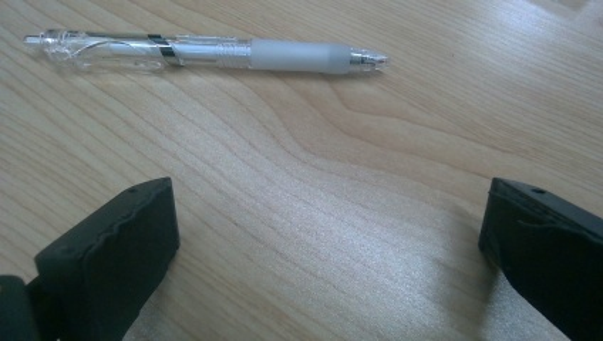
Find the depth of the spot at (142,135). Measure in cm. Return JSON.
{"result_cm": 11.5}

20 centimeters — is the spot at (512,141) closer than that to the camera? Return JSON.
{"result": true}

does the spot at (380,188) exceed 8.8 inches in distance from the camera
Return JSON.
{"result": false}

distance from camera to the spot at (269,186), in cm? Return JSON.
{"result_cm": 10.6}

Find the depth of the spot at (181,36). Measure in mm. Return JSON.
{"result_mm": 126}

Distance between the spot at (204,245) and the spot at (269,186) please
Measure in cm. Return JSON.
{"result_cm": 2.8}

